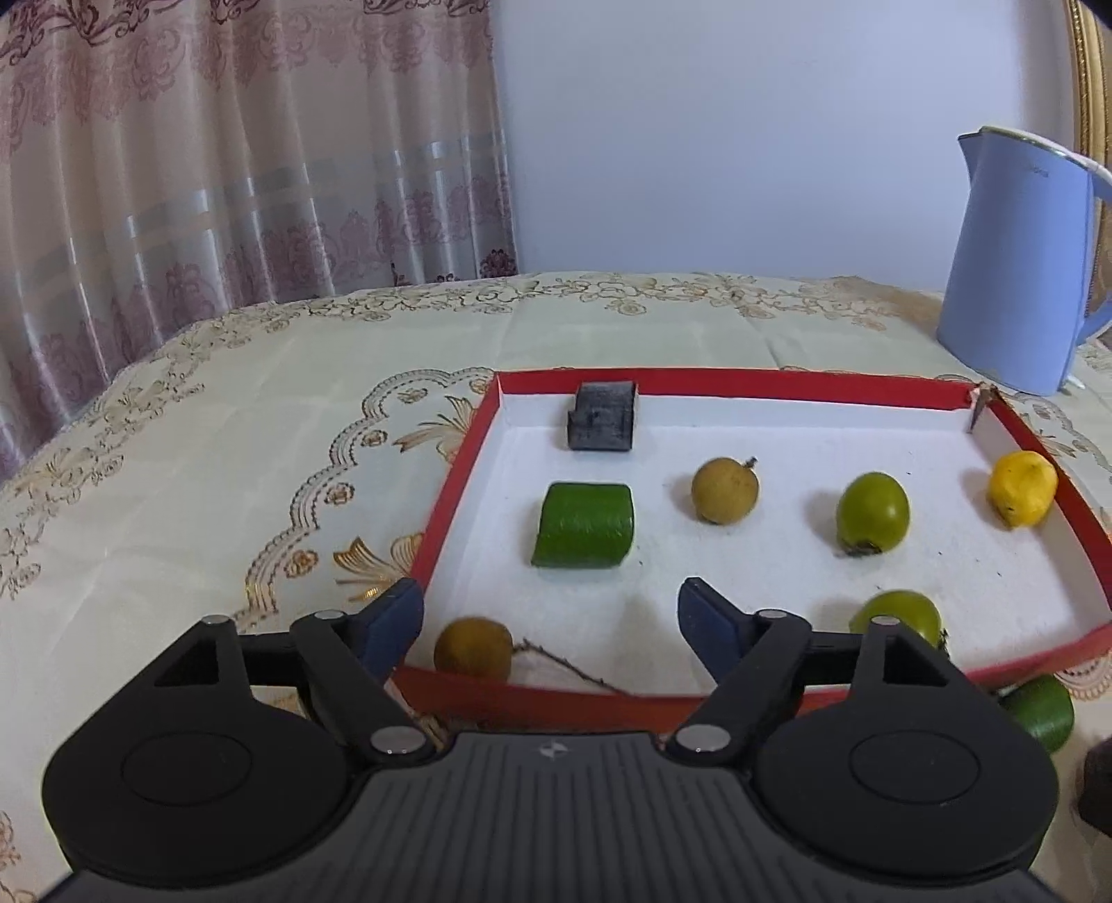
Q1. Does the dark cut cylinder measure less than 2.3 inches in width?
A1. Yes

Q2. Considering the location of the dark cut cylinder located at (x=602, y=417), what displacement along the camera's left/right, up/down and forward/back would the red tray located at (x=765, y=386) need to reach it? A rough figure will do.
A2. 4 inches to the left, then 1 inch down, then 1 inch back

